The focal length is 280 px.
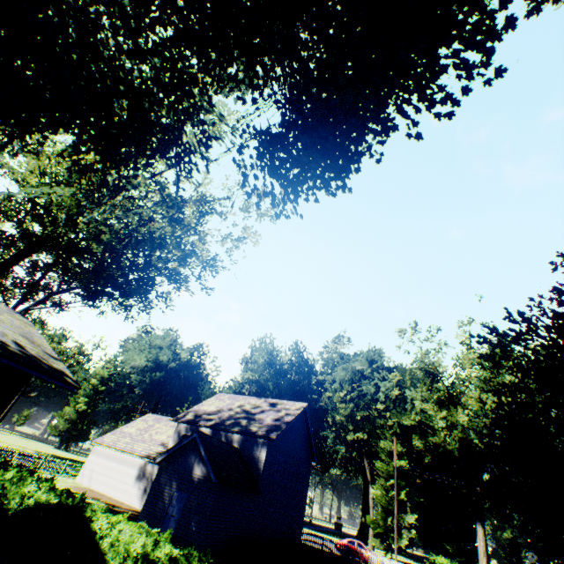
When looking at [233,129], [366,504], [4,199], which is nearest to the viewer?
[233,129]

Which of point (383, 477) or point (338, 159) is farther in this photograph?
point (383, 477)

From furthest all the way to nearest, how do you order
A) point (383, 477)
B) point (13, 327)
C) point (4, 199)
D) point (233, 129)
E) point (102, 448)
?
point (383, 477) → point (102, 448) → point (4, 199) → point (233, 129) → point (13, 327)

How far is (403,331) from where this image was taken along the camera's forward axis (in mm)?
30141

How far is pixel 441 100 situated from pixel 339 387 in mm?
63241

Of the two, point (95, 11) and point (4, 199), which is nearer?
point (95, 11)

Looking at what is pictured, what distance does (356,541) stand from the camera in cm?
3041

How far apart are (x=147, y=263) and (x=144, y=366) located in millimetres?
58084

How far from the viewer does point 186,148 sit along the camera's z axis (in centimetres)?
1198

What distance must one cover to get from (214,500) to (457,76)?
22449 millimetres

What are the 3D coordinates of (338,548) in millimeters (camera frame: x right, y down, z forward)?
(5666, 26572, 28109)

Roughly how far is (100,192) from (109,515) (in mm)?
11283

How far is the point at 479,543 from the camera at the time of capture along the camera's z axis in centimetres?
2281

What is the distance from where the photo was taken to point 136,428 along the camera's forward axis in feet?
105

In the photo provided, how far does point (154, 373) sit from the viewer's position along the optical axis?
6981cm

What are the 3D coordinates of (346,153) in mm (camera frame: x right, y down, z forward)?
(2236, -4426, 9734)

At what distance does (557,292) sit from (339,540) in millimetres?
37559

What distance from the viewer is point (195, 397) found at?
251 feet

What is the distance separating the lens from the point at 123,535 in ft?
26.8

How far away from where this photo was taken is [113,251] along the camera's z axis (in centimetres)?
2159

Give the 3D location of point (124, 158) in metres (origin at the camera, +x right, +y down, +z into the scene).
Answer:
(-6.89, -5.42, 12.34)

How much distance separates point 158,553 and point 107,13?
49.7 ft

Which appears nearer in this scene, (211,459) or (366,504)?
(211,459)
